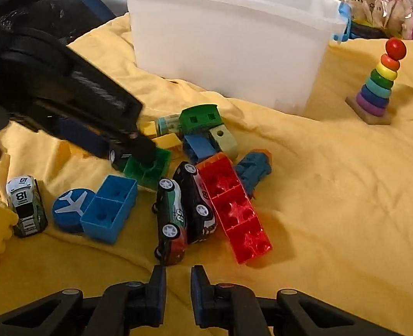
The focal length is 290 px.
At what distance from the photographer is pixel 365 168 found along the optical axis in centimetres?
27.2

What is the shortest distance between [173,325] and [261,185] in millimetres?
136

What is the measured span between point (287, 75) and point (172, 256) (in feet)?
0.725

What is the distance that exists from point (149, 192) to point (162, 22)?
0.212m

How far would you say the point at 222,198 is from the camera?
19.2 cm

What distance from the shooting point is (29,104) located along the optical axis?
14.1 cm

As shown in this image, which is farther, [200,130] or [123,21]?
[123,21]

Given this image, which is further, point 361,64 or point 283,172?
point 361,64

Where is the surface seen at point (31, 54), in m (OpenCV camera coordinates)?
(-0.081, -0.058, 0.112)

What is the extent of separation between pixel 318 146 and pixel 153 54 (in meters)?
0.231

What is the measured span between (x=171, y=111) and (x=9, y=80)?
0.197 m

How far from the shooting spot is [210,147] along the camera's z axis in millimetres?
253

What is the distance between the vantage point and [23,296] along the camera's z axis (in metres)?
0.146

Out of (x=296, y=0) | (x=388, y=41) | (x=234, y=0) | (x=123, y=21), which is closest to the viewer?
(x=234, y=0)

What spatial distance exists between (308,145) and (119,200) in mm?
196

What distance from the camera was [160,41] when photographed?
0.332 meters

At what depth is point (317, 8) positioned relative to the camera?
34.4cm

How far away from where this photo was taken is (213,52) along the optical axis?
310mm

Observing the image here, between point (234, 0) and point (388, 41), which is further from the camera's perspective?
point (388, 41)

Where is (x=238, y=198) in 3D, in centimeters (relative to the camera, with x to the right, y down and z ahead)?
(2.1, 2.0, 19.2)

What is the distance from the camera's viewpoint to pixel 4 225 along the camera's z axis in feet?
0.536

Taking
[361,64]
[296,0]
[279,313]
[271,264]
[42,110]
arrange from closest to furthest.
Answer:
[279,313] < [42,110] < [271,264] < [296,0] < [361,64]

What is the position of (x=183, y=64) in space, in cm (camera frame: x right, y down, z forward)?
(-2.7, -12.8, 34.3)
